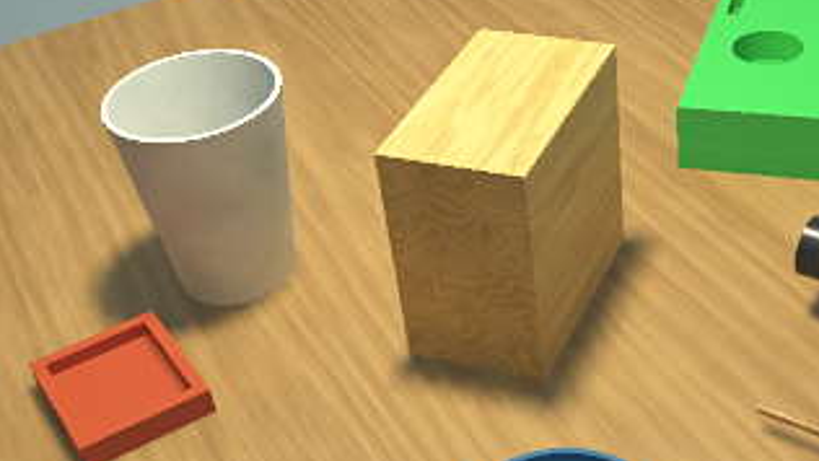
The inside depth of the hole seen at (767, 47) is 1.9 centimetres.
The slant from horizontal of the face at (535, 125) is 0 degrees.
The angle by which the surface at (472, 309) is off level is 90 degrees.
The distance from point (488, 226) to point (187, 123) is 21.2 centimetres.
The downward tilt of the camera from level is 35 degrees.
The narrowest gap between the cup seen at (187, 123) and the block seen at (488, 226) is 7.7 centimetres.
